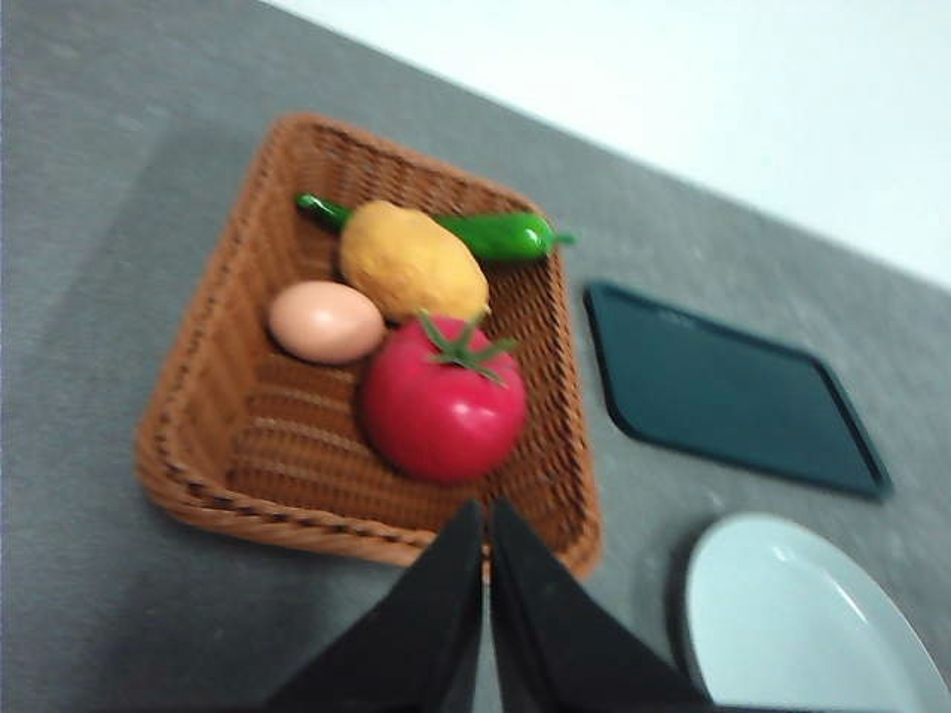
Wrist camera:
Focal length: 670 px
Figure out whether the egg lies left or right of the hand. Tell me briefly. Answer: Left, that's it.
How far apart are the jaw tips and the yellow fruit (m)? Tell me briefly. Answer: Around 0.267 m, I'd say.
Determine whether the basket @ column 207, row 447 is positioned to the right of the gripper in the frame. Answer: no
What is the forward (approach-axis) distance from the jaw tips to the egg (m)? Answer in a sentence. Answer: I'd say 0.223 m.
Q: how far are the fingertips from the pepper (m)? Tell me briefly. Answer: 0.329 m.
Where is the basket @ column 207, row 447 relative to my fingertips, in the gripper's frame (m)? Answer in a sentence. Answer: Shift 0.119 m left, 0.065 m down and 0.150 m forward.
